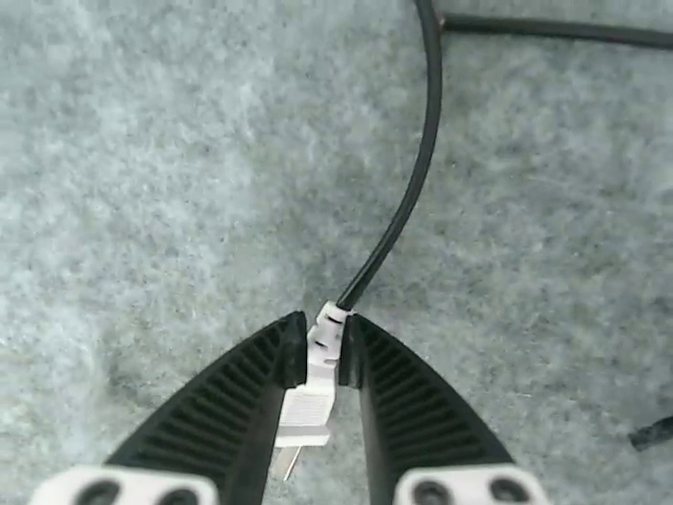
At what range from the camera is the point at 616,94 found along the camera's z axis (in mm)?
115

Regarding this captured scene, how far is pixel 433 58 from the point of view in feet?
0.385

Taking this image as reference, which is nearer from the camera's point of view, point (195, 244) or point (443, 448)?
point (443, 448)

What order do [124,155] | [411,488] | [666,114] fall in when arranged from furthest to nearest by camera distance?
[124,155], [666,114], [411,488]

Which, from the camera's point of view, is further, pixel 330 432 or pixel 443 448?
pixel 330 432

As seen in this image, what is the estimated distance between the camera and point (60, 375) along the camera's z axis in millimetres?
155

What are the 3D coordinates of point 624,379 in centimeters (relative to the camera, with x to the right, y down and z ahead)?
(7.9, 3.6, 12.9)

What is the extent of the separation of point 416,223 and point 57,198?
0.345ft

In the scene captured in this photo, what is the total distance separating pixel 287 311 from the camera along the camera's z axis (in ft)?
0.456

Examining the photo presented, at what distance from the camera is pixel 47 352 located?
0.154 meters

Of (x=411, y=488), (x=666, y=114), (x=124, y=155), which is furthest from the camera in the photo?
(x=124, y=155)

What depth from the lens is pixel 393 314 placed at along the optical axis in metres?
0.134

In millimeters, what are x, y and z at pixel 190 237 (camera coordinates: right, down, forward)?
(-41, -3, 138)

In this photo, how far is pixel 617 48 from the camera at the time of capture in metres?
0.113

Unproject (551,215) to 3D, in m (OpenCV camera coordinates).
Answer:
(0.056, -0.008, 0.123)

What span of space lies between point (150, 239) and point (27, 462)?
96 mm

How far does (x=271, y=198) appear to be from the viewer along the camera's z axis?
0.132 meters

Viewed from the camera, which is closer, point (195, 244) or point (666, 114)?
point (666, 114)

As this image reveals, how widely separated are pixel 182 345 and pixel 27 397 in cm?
6.0

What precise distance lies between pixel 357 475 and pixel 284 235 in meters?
0.077

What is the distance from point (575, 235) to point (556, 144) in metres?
0.024

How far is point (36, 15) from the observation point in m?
0.131
